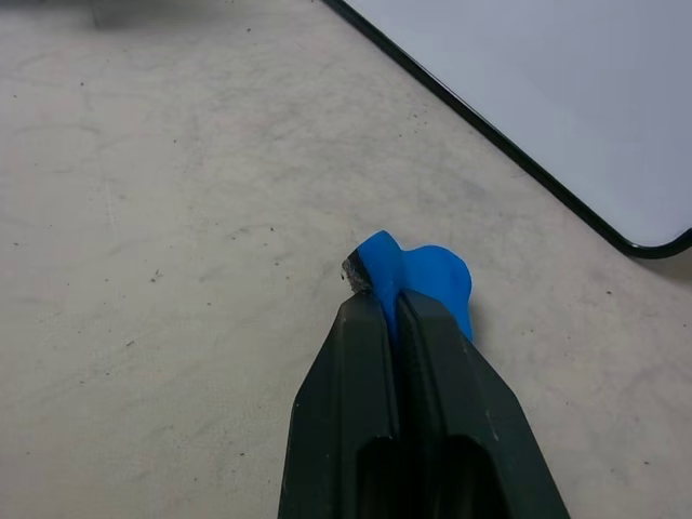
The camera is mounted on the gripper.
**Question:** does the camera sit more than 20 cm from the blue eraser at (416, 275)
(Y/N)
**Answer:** N

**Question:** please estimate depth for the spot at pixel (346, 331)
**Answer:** 7.6 cm

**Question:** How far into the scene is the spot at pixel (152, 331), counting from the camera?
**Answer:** 11.1 cm

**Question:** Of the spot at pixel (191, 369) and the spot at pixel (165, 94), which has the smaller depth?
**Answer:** The spot at pixel (191, 369)

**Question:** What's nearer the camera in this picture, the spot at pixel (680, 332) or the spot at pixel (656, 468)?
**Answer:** The spot at pixel (656, 468)

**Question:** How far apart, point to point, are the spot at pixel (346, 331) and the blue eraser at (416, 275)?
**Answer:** 3.9 cm

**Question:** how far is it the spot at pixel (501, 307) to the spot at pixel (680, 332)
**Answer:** 6.4 cm

